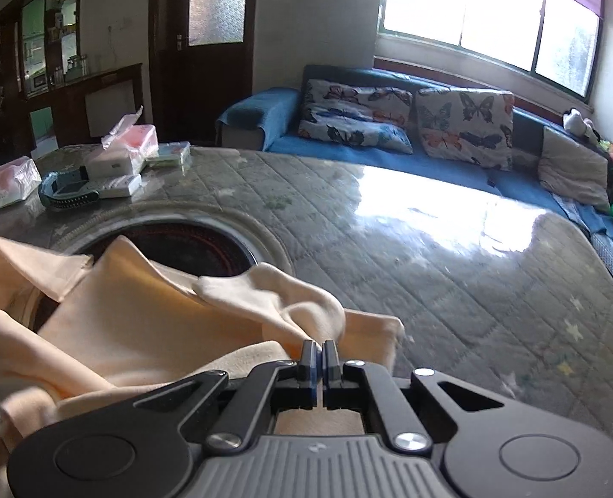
Prompt: Give the depth of point (455, 304) relative to the camera.
Response: 265 millimeters

Prompt: Give the depth of point (290, 31) relative to the camera.
Response: 1695 millimeters

Prompt: Give the depth of point (382, 151) relative to the camera.
Response: 1500 millimeters

Prompt: Give the depth of point (202, 82) relative to the camera.
Response: 2139 millimeters

Prompt: Give the depth of point (52, 203) relative to the camera.
Response: 361 millimeters

